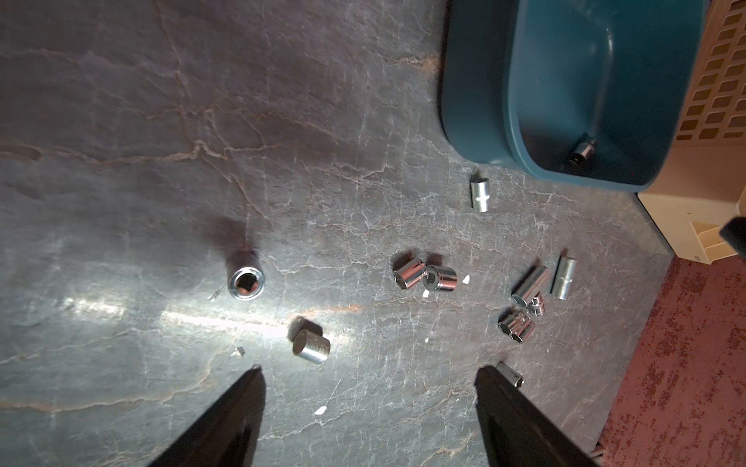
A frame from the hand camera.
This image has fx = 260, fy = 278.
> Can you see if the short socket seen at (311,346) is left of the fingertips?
Yes
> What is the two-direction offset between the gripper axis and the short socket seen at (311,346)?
0.037 m left, 0.045 m down
